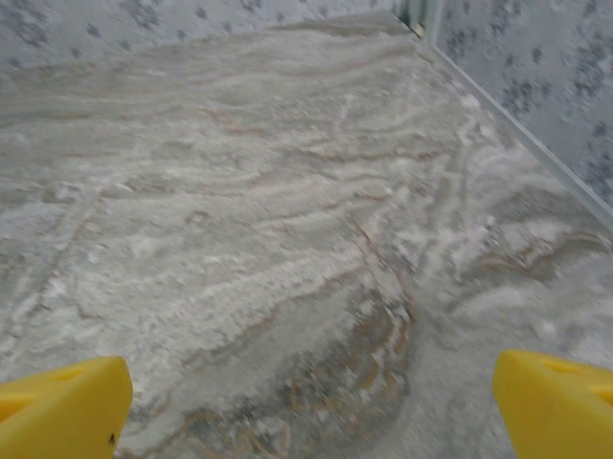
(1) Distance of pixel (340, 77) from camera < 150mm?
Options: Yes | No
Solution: No
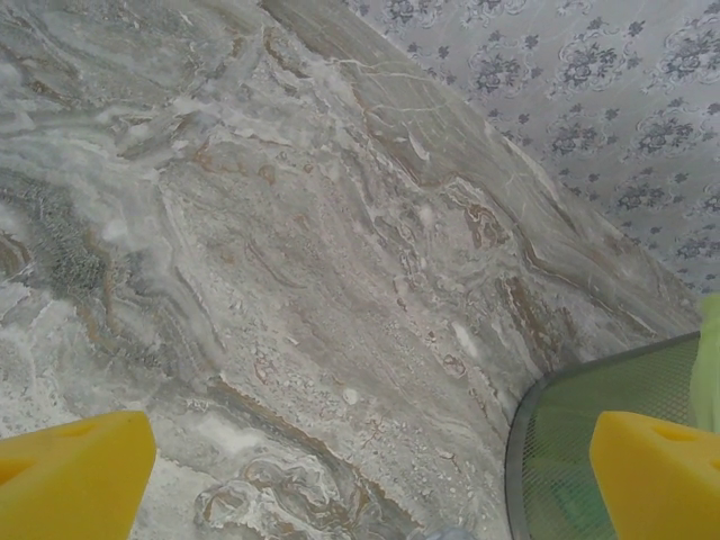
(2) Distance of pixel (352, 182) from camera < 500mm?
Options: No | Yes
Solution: Yes
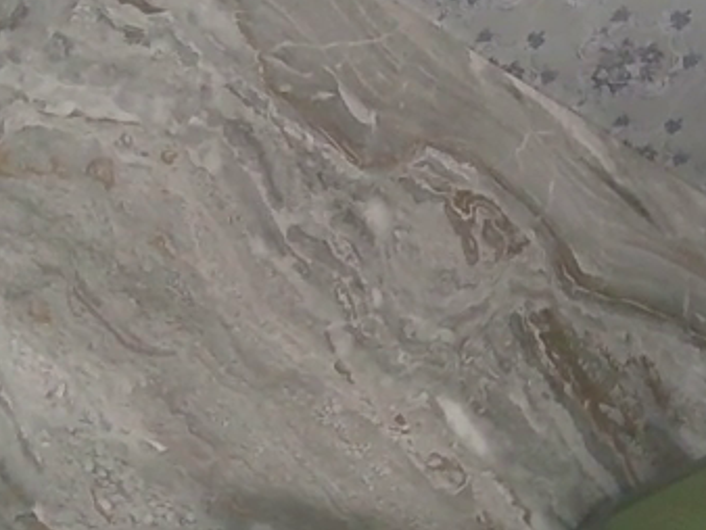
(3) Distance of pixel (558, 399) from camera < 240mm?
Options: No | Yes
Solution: No
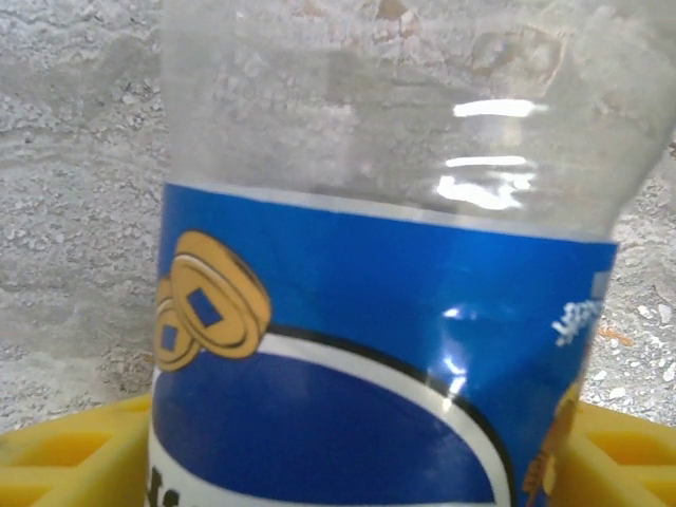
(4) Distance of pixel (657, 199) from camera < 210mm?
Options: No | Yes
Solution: Yes
